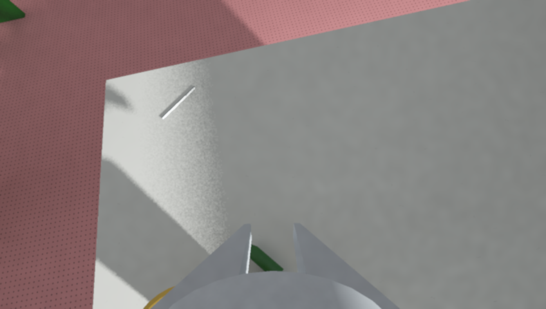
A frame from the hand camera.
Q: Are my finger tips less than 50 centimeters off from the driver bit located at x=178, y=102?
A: Yes
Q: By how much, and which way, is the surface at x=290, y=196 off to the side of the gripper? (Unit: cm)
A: Right: 2.1 centimeters
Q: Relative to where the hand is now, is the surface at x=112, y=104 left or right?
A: Left
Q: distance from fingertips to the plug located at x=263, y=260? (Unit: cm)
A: 10.7 centimeters
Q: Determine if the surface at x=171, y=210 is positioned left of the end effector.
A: Yes
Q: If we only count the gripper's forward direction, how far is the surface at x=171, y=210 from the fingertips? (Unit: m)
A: 0.122 meters
